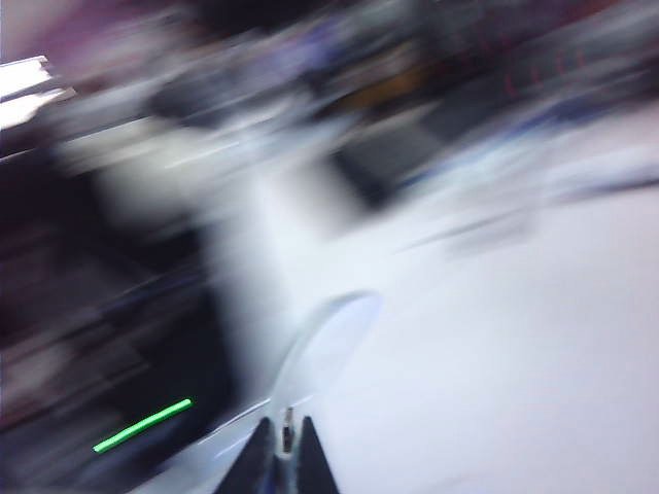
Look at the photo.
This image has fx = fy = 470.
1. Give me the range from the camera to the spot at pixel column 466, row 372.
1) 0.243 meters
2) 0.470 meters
2
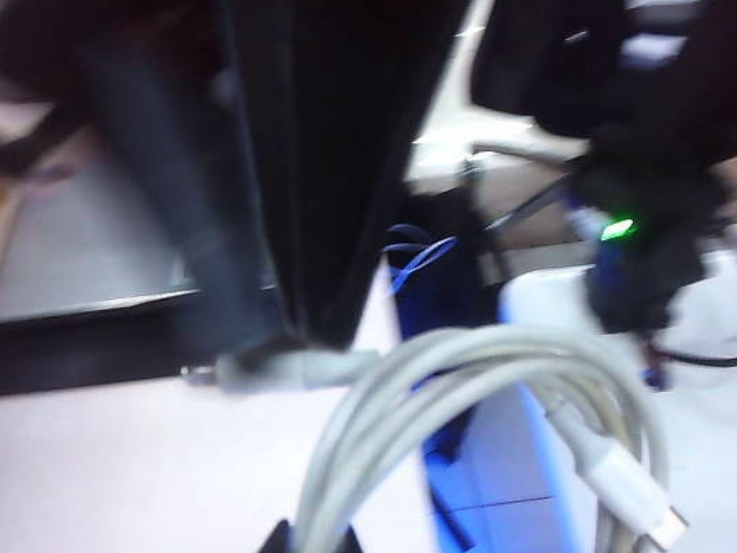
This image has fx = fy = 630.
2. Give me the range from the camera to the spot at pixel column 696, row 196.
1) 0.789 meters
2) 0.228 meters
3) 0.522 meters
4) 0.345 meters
4
